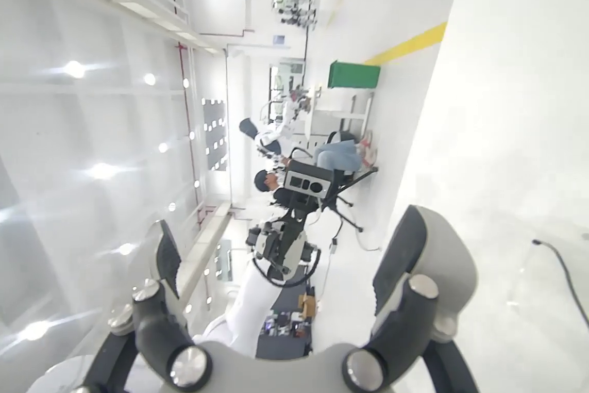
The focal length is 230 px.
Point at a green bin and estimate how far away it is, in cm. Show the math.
Pixel: (352, 76)
Edge pixels: (328, 74), (377, 79)
Apparent size = √((377 − 328)² + (79 − 74)²) = 49 px
Actual size ≈ 48.4 cm
Distance = focal length × actual size / apparent size = 230 × 48.4 / 49 = 227.2 cm
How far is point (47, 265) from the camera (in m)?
3.094
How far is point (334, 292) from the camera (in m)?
3.249
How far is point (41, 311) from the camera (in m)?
3.043
